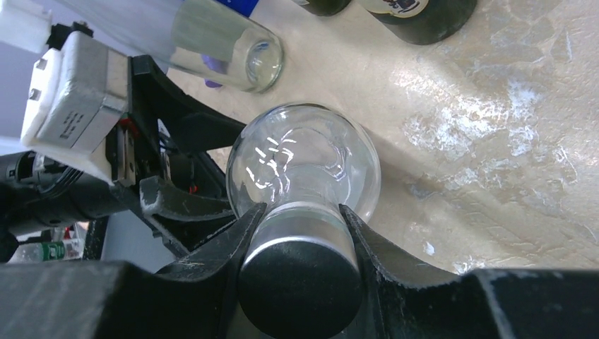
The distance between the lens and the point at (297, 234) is 0.08 metres.
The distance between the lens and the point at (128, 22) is 0.27 metres.
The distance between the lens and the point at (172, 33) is 0.29 metres.
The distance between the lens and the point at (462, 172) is 0.24 metres.
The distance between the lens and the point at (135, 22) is 0.27 metres.
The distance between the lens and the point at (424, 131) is 0.26 metres.
